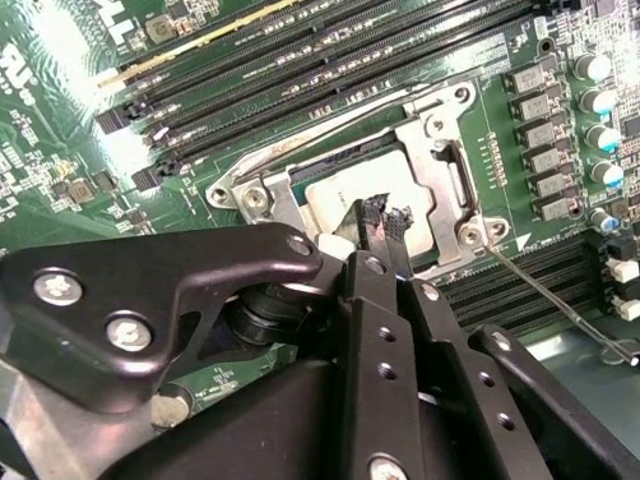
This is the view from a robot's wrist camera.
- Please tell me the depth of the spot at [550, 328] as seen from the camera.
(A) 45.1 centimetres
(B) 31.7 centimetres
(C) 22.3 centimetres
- C
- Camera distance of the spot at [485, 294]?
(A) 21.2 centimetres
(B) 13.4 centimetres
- A
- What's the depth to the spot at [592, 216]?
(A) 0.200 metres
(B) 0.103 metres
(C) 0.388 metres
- A
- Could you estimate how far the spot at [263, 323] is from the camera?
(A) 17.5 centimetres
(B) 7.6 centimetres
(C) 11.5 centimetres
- C
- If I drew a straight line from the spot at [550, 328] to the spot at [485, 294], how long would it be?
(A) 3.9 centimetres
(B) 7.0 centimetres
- A
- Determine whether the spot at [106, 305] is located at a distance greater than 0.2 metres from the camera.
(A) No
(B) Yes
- A
